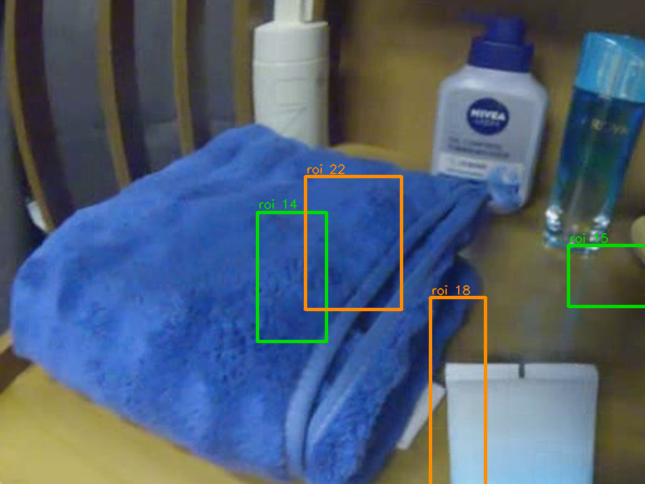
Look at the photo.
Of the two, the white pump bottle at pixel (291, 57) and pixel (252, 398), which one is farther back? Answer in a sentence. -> I think the white pump bottle at pixel (291, 57).
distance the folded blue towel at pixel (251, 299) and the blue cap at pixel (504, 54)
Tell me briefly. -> Approximately 0.194 meters.
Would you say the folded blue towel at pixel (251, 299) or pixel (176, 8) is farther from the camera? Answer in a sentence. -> I'd go with pixel (176, 8).
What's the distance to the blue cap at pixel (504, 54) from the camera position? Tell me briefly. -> 0.254 meters or so.
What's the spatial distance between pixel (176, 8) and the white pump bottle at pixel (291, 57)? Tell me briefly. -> Straight line: 0.082 meters.
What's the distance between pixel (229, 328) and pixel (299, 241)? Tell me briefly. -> Straight line: 0.048 meters.
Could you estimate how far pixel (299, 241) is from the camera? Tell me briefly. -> Close to 0.191 meters.
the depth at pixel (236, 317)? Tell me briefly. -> Estimated at 0.162 meters.
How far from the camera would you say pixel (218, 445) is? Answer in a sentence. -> I'd say 0.152 meters.
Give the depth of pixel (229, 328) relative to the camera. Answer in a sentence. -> It's 0.159 meters away.
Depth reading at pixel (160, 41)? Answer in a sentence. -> It's about 0.473 meters away.
